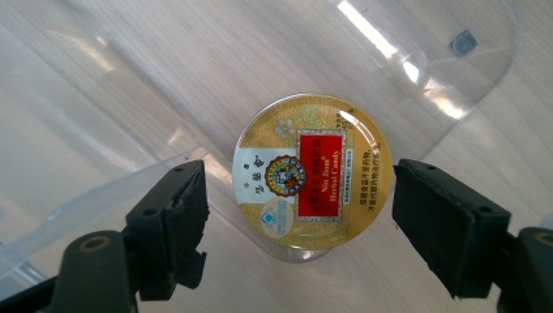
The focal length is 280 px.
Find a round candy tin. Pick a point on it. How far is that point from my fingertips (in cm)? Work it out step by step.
Where the fingertips would meet: at (298, 173), depth ≈ 11.2 cm
Round candy tin: at (313, 171), depth ≈ 12.3 cm
Ahead = object depth - fingertip depth = 12.3 - 11.2 = 1.1 cm
Right of the fingertips ≈ 0.7 cm
Down from the fingertips ≈ 0.0 cm
Distance = sqrt(ahead^2 + right^2 + down^2) = sqrt(1.1^2 + 0.7^2 + 0.0^2) = 1.3 cm
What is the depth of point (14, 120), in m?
0.146
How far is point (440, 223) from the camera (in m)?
0.074
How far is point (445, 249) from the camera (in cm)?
7.3
